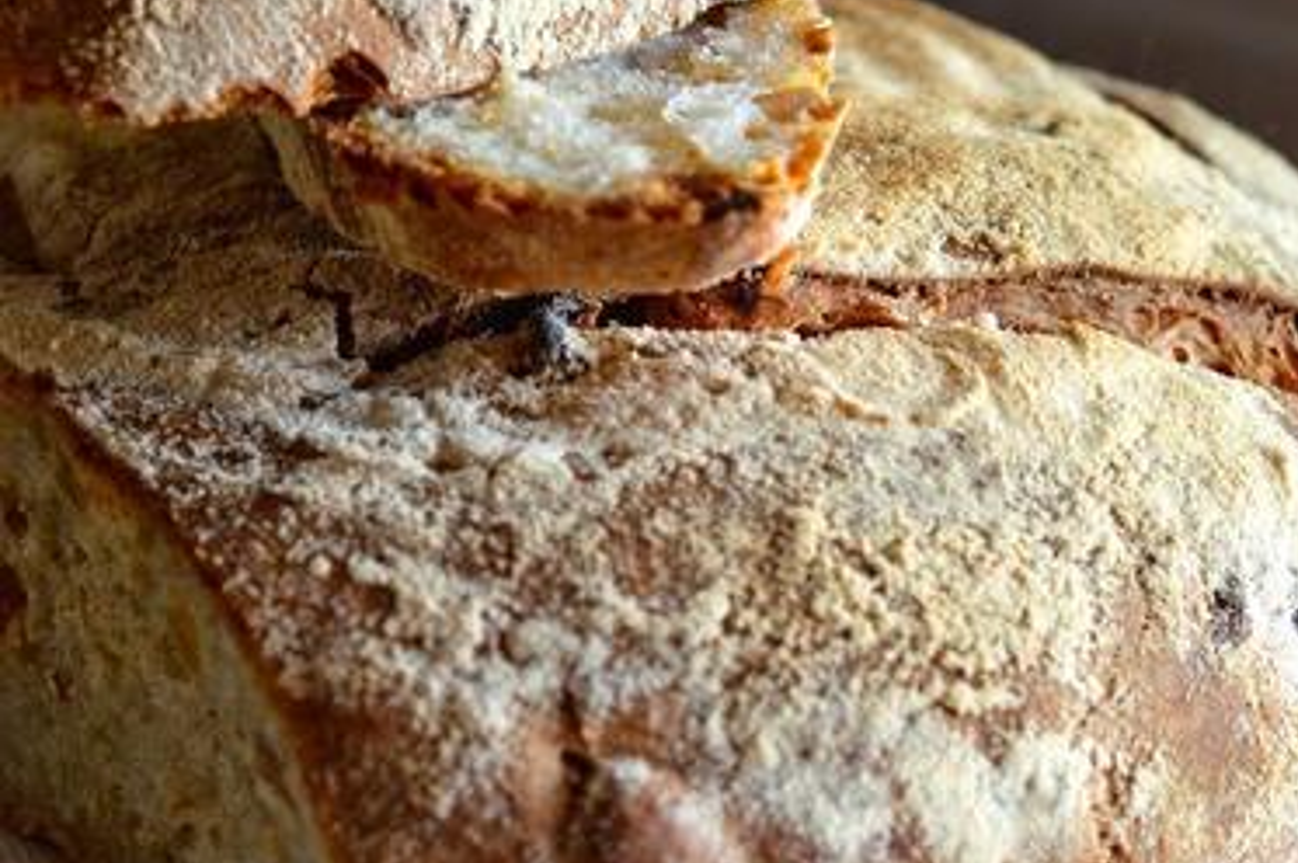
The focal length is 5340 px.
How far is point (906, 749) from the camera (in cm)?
70.1
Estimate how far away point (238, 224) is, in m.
0.764
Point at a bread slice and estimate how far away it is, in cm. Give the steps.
Pixel: (589, 161)
Edges: (318, 210), (833, 120)
Size in the image = √((833 − 318)² + (210 − 120)²) = 523 px
Physical size ≈ 7.0 cm
Distance = focal length × physical size ÷ size in the image = 5340 × 7.0 ÷ 523 = 71.5 cm
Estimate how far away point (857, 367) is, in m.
0.741
